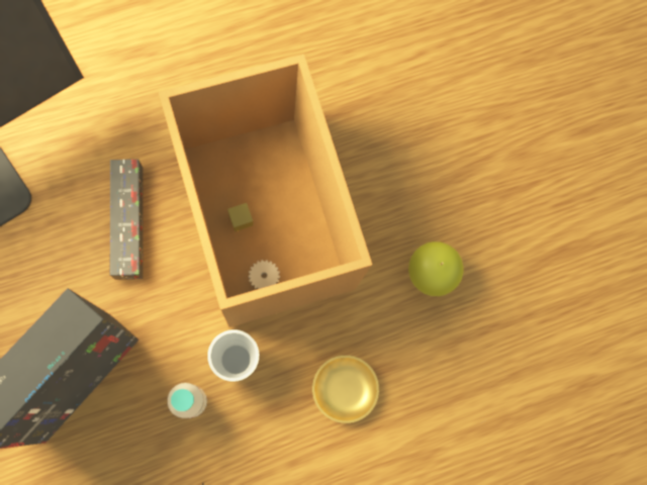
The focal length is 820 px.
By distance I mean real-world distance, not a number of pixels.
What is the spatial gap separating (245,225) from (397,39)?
0.41 meters

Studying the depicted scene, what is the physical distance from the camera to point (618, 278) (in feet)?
4.23

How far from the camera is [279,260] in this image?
4.123 ft

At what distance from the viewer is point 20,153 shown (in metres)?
1.27

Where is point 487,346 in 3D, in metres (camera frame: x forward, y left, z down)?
(1.253, -0.252, 0.159)

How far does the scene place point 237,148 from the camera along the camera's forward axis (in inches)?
50.76

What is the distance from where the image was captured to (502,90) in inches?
52.83

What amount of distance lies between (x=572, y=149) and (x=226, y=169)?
1.838ft

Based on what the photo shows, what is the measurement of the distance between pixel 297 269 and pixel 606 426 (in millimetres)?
526

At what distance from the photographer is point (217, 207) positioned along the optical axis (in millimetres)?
1268

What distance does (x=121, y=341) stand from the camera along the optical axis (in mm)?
1124

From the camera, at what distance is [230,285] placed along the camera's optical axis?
1244 mm

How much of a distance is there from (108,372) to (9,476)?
19.9 cm

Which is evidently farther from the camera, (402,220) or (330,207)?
(402,220)

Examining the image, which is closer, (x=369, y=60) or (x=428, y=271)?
(x=428, y=271)

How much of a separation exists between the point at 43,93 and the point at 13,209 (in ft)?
0.66

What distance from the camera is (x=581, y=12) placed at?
138.0cm

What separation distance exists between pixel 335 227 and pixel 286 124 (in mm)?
211

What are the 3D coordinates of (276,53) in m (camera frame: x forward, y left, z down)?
(1.330, 0.077, -0.309)

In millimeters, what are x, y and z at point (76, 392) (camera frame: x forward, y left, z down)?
(1114, 337, 205)
